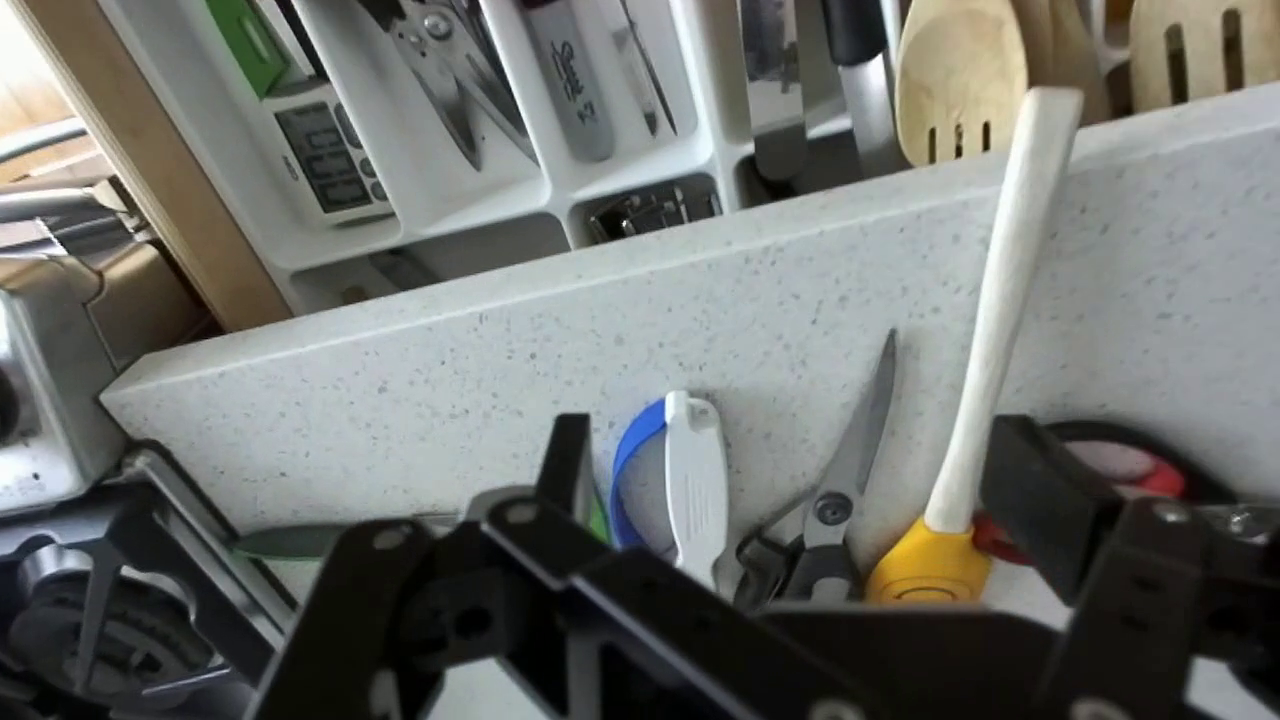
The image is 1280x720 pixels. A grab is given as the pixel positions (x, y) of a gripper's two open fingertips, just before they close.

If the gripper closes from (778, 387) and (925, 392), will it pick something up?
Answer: No

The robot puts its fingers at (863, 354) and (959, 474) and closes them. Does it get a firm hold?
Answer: No

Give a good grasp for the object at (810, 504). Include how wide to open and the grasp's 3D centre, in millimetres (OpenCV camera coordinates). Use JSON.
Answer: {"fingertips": [[798, 473], [974, 470]], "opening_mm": 84, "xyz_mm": [117, 53, 360]}

